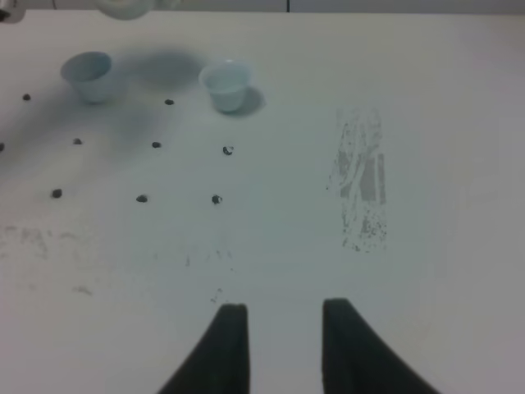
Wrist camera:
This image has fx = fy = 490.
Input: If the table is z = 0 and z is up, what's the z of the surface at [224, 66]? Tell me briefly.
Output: Its height is 0.043 m.
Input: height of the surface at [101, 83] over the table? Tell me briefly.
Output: It's 0.034 m up.
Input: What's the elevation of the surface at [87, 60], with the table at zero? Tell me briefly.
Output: It's 0.045 m up.
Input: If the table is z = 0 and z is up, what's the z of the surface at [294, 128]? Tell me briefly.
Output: It's 0.000 m up.
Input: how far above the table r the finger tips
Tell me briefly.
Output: I'd estimate 0.252 m.
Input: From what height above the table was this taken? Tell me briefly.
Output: The camera is at 0.363 m.
